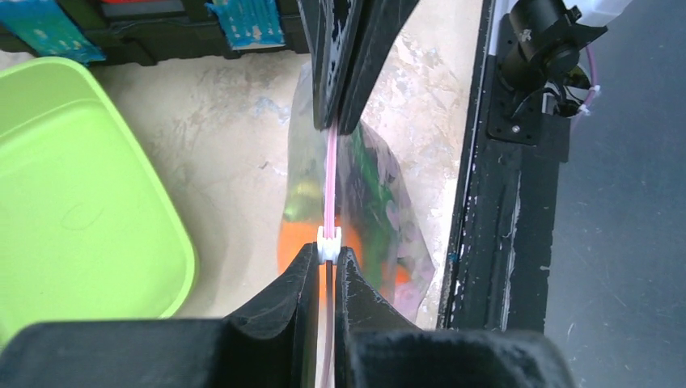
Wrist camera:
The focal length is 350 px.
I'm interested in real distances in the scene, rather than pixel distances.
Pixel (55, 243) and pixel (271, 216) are 27 centimeters apart.
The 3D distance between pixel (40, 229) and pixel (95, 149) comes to 12 centimeters.
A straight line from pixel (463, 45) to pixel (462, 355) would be 56 centimeters long.
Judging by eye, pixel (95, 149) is 46 centimeters from the camera.
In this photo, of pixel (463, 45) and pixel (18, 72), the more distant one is pixel (463, 45).
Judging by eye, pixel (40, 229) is 44 centimeters from the camera.
